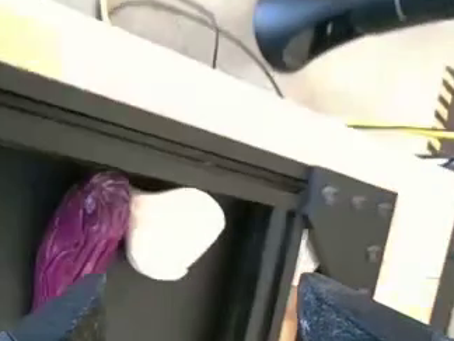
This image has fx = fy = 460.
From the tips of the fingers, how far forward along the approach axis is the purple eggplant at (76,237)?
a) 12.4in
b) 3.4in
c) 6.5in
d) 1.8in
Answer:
d
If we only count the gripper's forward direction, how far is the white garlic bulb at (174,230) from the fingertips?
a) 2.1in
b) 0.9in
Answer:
a
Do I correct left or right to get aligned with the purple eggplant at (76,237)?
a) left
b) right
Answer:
a
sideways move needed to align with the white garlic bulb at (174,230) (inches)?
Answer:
Left 0.4in.
